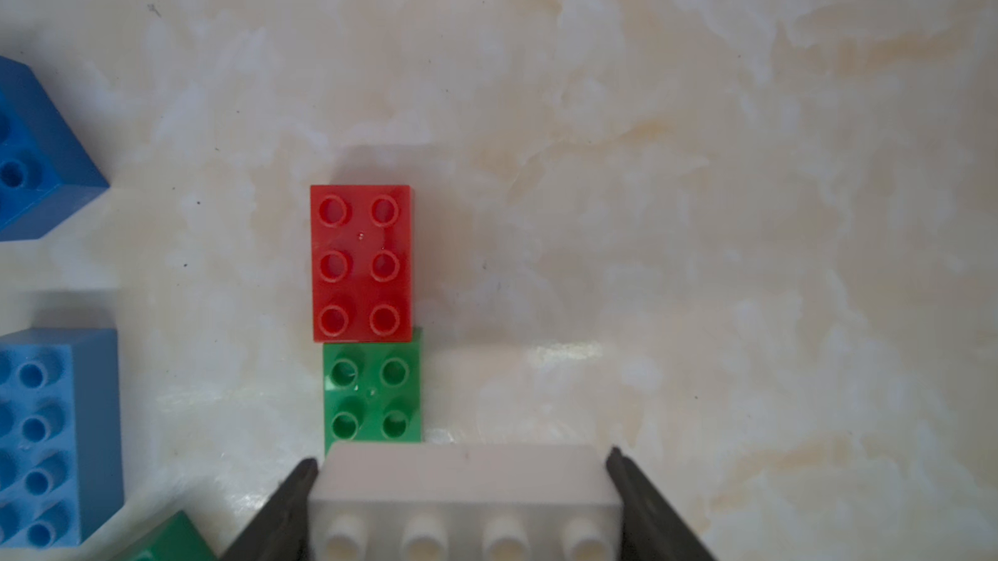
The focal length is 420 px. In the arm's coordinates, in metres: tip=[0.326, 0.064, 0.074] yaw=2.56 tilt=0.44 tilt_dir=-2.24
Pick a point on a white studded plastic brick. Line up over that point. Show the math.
White studded plastic brick: at (466, 541)
Going straight down, the gripper lands at: (466, 492)
Offset right in the image ~ 0.000 m
Offset up in the image ~ 0.002 m
Image right, in the arm's axes = (cos(yaw), sin(yaw)) = (cos(2.56), sin(2.56)) = (-0.836, 0.549)
Image up, in the arm's axes = (-sin(yaw), cos(yaw)) = (-0.549, -0.836)
Move = offset right * image right + offset up * image up = 0.000 * (-0.836, 0.549) + 0.002 * (-0.549, -0.836) = (-0.001, -0.002) m
Target = tip + move = (0.326, 0.064) + (-0.001, -0.002) = (0.325, 0.062) m
Length of the move = sqrt((-0.001)**2 + (-0.002)**2) = 0.002 m
Lined up before moving (within 0.02 m)? 0.002 < 0.02, so yes
